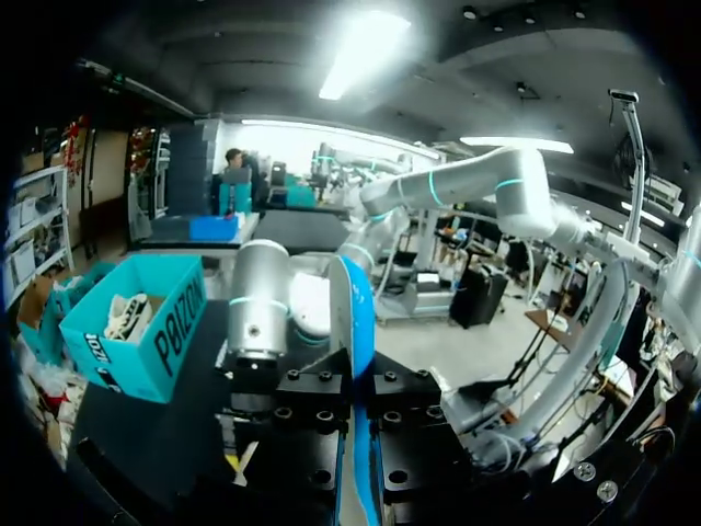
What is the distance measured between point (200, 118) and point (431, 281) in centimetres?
465.5

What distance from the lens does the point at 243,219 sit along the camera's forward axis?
168.0cm

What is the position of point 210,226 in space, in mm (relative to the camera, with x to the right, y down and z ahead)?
(-917, -268, 1231)

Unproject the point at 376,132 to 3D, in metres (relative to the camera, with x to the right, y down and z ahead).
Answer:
(0.373, -2.615, 3.866)

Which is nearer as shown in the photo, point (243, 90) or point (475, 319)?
point (475, 319)

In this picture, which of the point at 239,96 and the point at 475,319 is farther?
the point at 239,96

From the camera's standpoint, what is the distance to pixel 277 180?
2.94 metres

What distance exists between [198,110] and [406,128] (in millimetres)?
4121

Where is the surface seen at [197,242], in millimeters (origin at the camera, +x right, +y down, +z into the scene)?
(-977, -161, 1174)

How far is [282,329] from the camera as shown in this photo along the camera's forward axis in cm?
33.6

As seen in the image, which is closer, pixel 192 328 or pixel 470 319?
pixel 192 328

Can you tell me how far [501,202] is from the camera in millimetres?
374

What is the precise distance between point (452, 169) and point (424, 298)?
5.442 ft

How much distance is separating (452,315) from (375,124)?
3711 mm

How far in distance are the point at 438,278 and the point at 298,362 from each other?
1.92m

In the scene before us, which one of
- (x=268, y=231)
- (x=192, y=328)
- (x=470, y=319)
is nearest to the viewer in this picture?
(x=192, y=328)

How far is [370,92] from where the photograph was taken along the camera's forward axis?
113.45 inches

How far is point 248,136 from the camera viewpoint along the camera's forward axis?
10.977 ft

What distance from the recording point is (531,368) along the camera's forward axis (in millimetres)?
1397

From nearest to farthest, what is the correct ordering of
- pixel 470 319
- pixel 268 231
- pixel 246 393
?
pixel 246 393 → pixel 268 231 → pixel 470 319

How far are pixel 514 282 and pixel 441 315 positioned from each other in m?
2.11

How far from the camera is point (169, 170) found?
1.39 metres

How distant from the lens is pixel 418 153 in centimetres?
418.9
